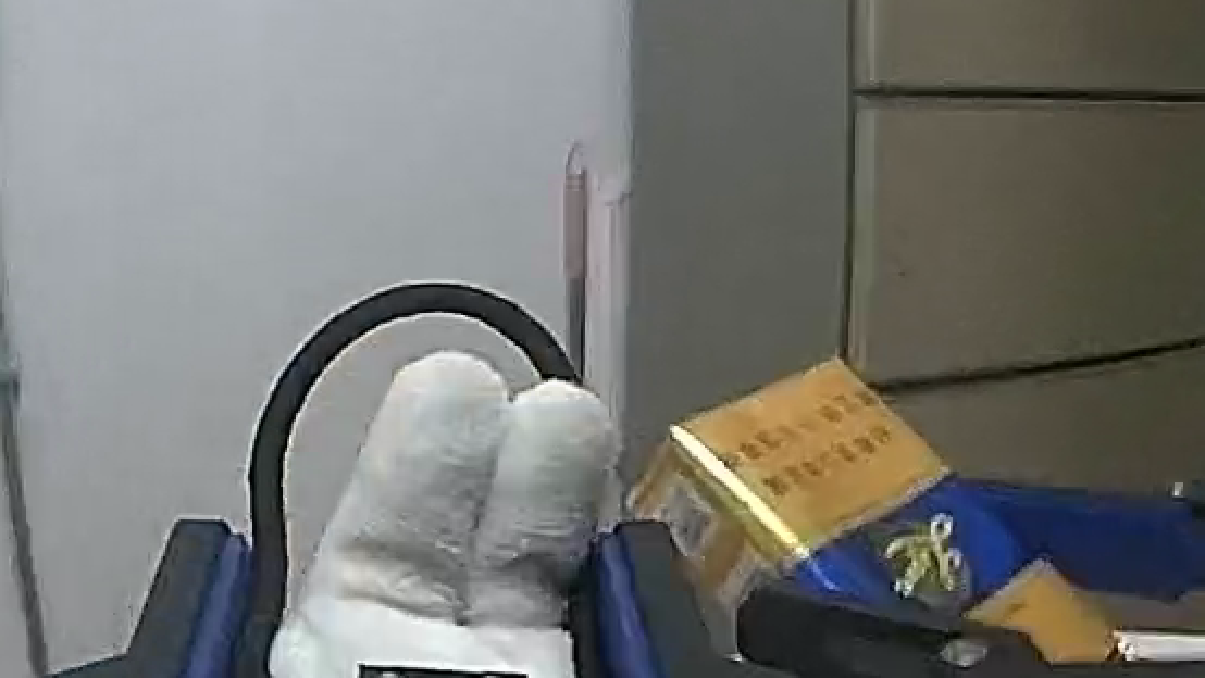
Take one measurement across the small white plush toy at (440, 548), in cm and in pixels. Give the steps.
Actual size ≈ 2.2 cm
Opposite edges: (327, 530), (577, 570)
Size in the image = √((577 - 327)² + (570 - 530)²) = 253 px
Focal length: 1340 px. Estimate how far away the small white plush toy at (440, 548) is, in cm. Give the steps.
Distance from the camera = focal length · actual size / size in the image = 1340 · 2.2 / 253 = 11.7 cm
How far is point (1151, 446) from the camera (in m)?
1.20
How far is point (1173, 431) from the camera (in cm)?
121.1
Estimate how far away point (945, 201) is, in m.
1.08
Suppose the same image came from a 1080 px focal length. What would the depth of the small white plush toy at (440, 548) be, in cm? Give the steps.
Distance from the camera = focal length · actual size / size in the image = 1080 · 2.2 / 253 = 9.4 cm
